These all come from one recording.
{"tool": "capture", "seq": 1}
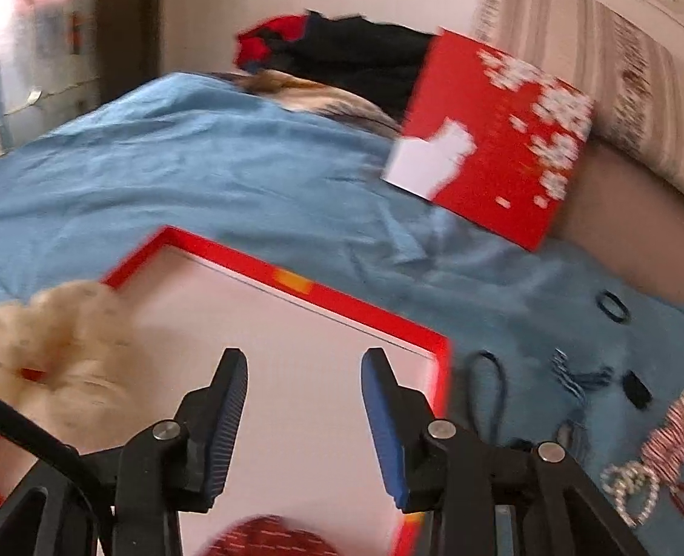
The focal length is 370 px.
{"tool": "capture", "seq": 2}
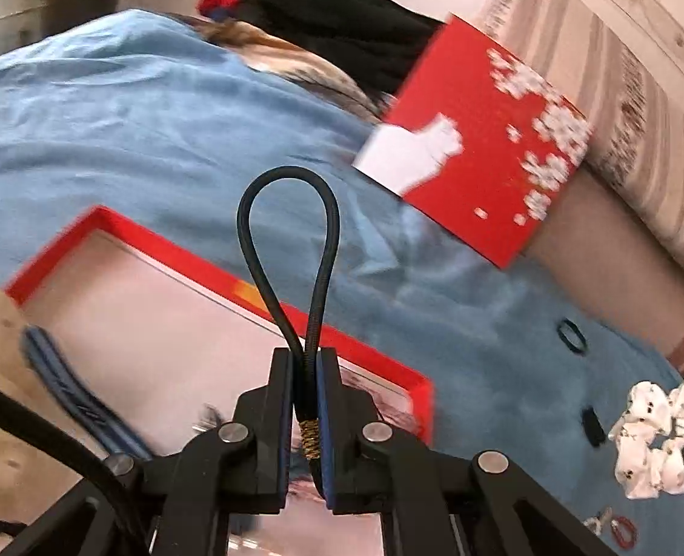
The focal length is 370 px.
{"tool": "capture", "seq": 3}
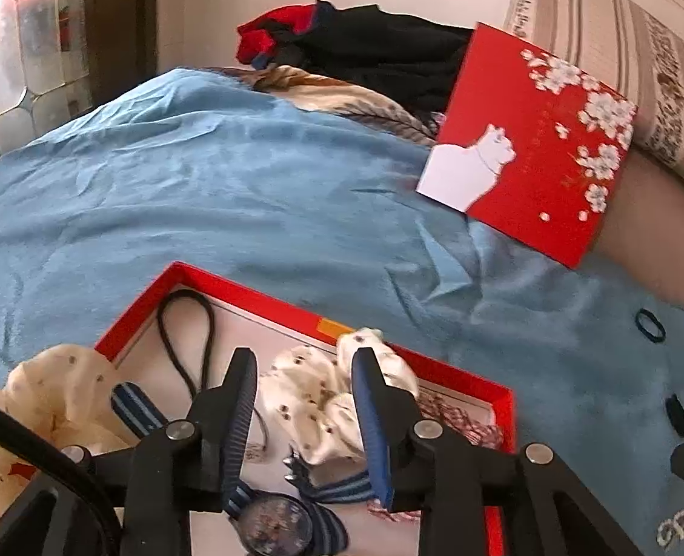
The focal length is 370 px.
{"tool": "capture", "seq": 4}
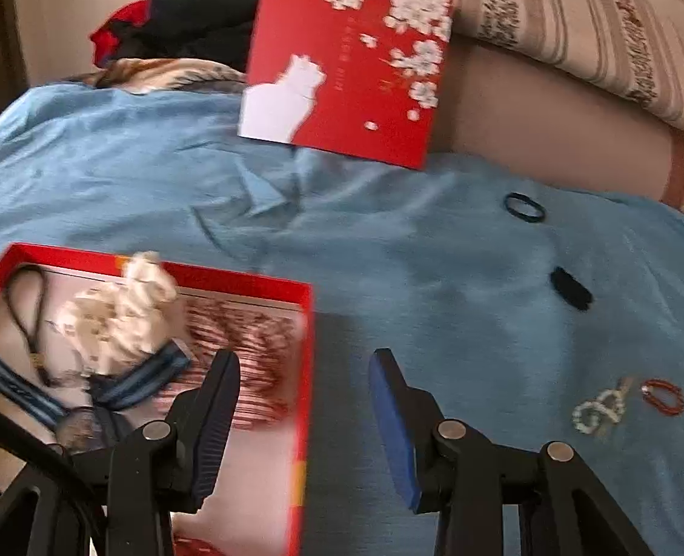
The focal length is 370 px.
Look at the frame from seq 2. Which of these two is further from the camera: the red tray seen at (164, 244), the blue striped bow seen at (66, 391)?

the red tray

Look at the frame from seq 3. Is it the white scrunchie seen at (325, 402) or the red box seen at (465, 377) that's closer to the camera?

the white scrunchie

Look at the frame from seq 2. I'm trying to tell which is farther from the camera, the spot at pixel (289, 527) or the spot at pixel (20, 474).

the spot at pixel (289, 527)

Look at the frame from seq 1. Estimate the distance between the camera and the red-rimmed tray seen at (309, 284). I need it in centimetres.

29.2 cm

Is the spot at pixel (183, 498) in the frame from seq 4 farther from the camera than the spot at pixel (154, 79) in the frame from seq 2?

no

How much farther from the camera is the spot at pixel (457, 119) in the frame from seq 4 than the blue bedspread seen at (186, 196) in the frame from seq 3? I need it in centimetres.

15.0 cm

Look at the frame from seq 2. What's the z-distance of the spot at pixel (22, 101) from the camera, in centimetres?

25.4 cm

